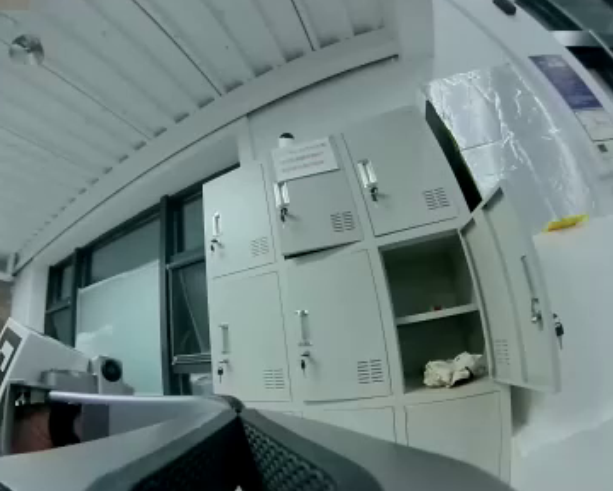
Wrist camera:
sensor-to-pixel 332,94 distance: 1.50 m
pixel 57,220 z distance from camera: 2.12 m
shallower of pixel 19,282 and pixel 257,190: pixel 257,190
